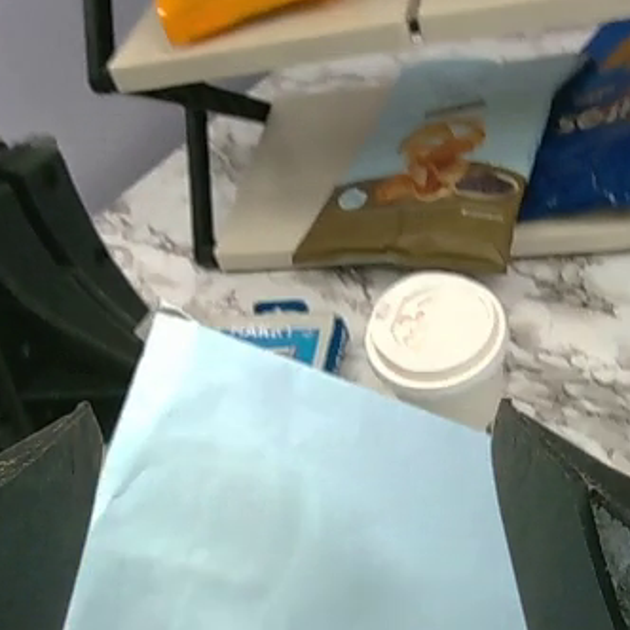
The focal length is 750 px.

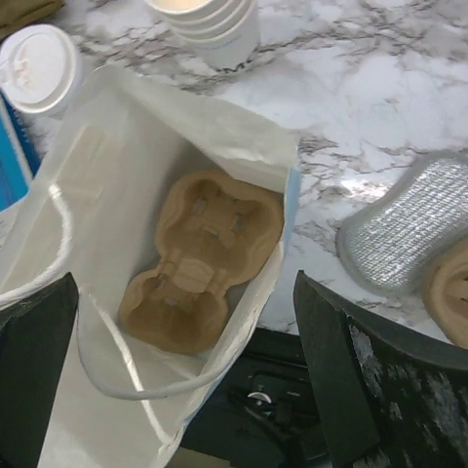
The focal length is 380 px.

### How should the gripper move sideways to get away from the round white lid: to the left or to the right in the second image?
right

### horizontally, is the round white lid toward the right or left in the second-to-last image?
right

